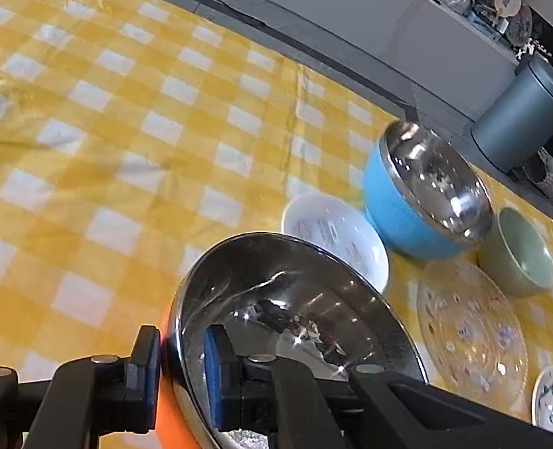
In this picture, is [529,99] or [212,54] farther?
[529,99]

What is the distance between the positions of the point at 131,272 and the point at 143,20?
0.292 metres

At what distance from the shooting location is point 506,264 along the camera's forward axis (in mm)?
435

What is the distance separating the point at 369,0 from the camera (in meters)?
1.552

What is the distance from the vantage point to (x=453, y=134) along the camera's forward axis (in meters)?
1.658

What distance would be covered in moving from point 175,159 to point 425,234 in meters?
0.200

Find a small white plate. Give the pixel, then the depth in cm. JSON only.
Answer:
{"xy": [339, 235], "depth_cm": 39.8}

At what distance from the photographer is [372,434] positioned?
0.275ft

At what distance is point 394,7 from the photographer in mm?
1557

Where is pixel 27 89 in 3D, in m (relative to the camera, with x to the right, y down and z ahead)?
(-0.186, -0.104, 0.333)

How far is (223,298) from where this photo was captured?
0.183m

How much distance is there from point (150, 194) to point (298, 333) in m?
0.181

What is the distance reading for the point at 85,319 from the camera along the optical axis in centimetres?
25.9

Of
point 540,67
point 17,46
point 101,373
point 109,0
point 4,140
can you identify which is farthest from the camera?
point 540,67

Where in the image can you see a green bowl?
(522, 258)

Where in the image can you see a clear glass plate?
(472, 331)

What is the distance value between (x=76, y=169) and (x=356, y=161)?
273 millimetres

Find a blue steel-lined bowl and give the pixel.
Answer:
(425, 195)

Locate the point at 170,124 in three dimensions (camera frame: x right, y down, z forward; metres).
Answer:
(-0.084, -0.081, 0.386)

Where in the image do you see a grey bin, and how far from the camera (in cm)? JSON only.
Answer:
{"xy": [525, 109], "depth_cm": 155.2}

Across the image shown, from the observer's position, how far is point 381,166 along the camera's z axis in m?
0.383

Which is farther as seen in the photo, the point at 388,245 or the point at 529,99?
the point at 529,99
